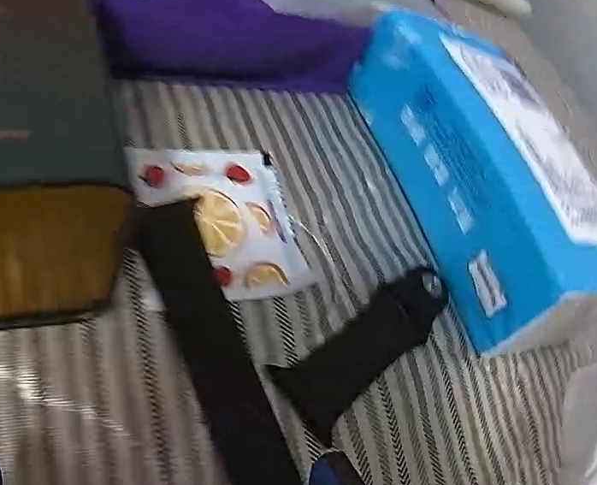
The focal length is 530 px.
The spot at pixel column 366, row 109 is more remote from the camera than the black strap at column 233, row 380 by 10.6 cm.
The purple cloth at column 208, row 20 is more remote from the camera than the spot at pixel column 181, row 399 by 6.3 cm.
The spot at pixel column 539, row 41 is more remote from the camera than the fruit-print packet at column 233, row 217 by 49.0 cm.
The spot at pixel column 283, row 82 is more remote from the camera than the spot at pixel column 400, row 407 by 7.7 cm.
The spot at pixel column 235, row 368 lies at roughly 15.8 cm from the camera.
The spot at pixel column 547, row 342 is at a depth of 22.3 cm.
Measured point to point, the purple cloth at column 208, row 20 and the fruit-print packet at column 233, row 217 are 8.8 cm apart.
